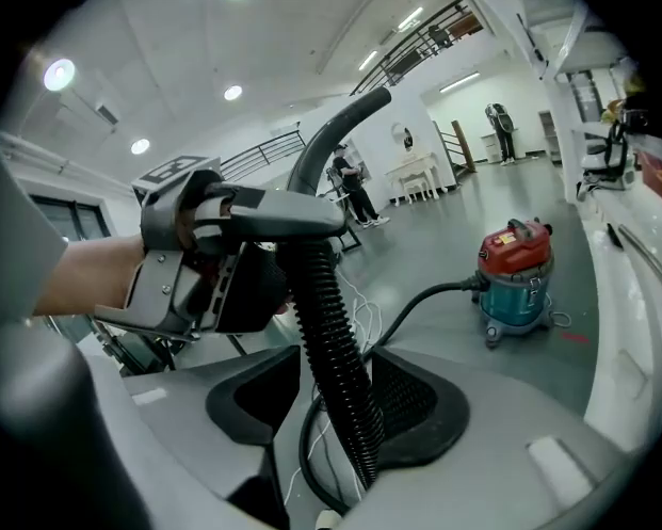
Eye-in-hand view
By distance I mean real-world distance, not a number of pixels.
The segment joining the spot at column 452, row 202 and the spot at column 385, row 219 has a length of 1.2 m.
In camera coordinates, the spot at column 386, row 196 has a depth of 3.8 m.
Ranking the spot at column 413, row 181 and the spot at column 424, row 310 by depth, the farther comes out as the spot at column 413, row 181.
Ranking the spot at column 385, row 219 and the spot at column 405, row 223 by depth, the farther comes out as the spot at column 385, row 219.
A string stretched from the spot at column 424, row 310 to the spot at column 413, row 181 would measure 2.8 m.
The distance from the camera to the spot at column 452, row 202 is 2.0 m.
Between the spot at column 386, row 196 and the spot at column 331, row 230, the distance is 4.3 m.
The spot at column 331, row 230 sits 0.1 m from the camera.
